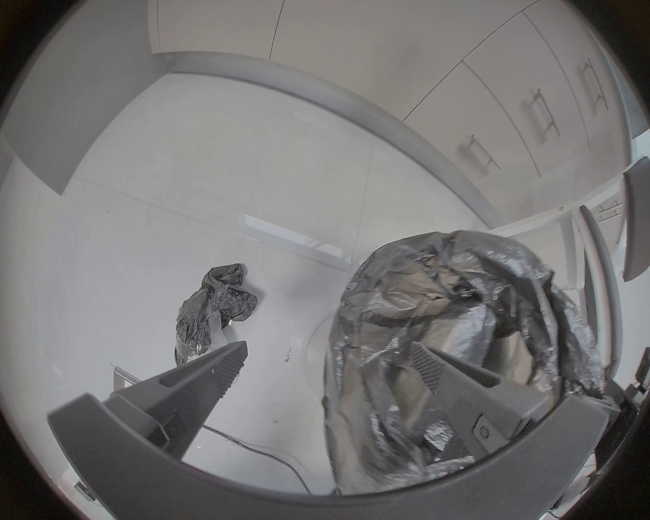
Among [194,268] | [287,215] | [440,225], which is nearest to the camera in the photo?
[194,268]

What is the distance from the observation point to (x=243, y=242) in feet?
0.945

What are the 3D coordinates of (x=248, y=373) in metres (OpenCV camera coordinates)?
(-0.127, 0.189, 0.246)

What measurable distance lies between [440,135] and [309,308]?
0.557 m

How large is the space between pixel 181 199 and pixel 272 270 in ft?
0.717

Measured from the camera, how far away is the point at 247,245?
0.290 metres

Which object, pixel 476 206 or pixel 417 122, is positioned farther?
pixel 476 206

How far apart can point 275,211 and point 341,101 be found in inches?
15.82

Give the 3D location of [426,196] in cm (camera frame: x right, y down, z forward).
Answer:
(33.3, -21.3, 51.1)

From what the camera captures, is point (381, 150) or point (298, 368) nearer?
point (298, 368)

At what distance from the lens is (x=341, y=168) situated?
0.398 metres

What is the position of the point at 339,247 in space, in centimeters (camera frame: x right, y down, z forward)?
(2.9, -2.6, 35.6)

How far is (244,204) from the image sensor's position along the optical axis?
0.299 metres

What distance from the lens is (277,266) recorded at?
30.3 centimetres

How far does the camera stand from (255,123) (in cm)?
33.3

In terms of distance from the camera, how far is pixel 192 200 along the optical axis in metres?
0.262

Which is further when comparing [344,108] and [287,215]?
[344,108]

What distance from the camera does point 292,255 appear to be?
318 millimetres

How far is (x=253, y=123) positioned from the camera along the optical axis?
0.330 m

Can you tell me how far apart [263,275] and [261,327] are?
89 millimetres

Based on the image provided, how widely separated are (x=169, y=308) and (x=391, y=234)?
1.591 feet

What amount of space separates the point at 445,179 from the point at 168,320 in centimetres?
88.2

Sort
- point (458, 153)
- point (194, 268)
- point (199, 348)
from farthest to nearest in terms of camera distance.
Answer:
point (458, 153)
point (194, 268)
point (199, 348)
